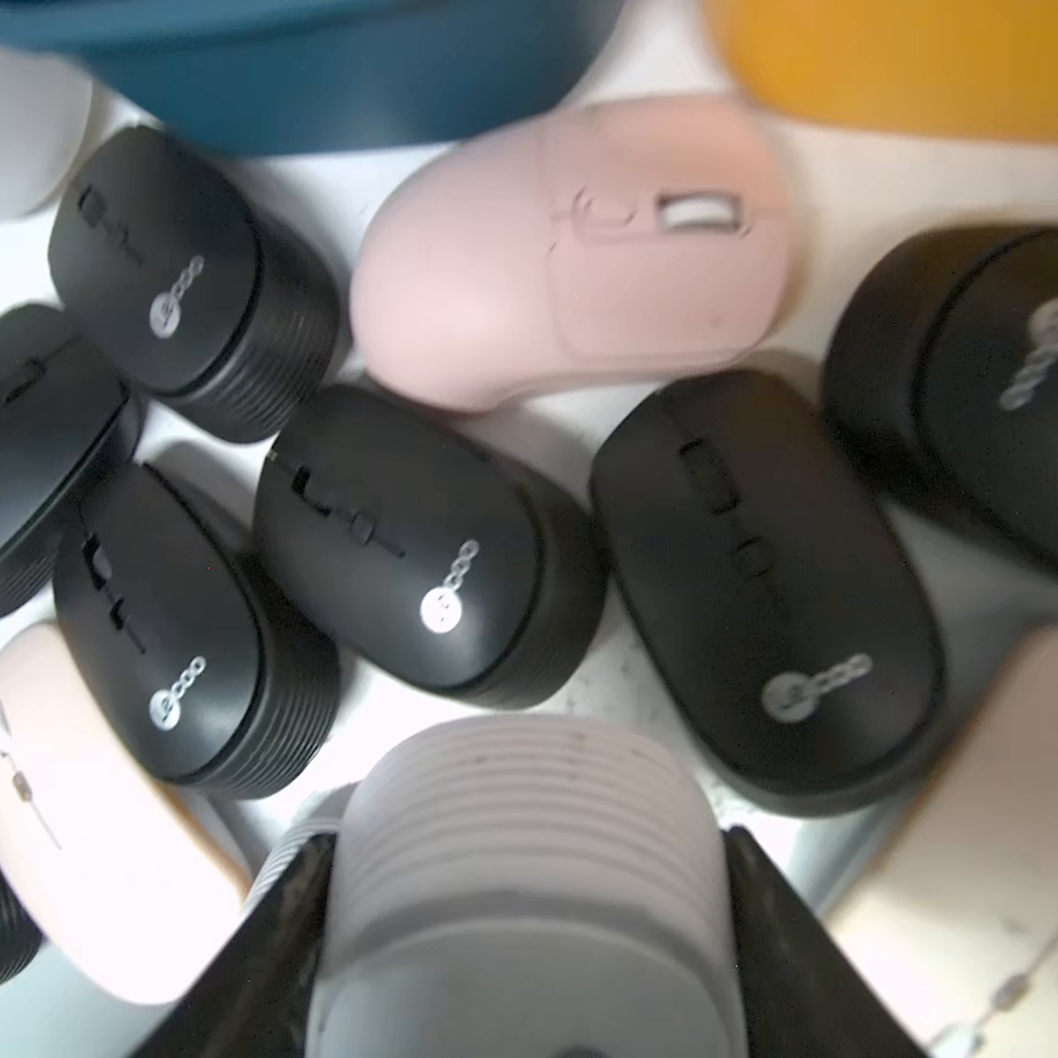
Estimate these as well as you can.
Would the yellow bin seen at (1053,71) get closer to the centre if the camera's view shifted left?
No
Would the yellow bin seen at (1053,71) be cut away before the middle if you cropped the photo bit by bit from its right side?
Yes
